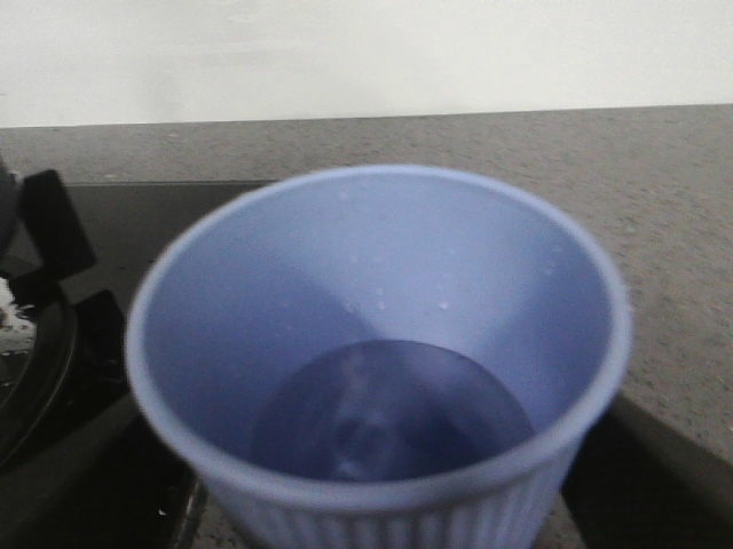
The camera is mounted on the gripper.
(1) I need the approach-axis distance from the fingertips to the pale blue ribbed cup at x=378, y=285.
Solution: 1.0 in
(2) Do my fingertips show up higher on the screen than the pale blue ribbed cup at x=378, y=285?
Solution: no
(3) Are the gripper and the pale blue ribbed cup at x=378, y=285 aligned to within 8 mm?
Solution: no
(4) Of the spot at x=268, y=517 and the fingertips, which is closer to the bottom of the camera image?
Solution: the spot at x=268, y=517
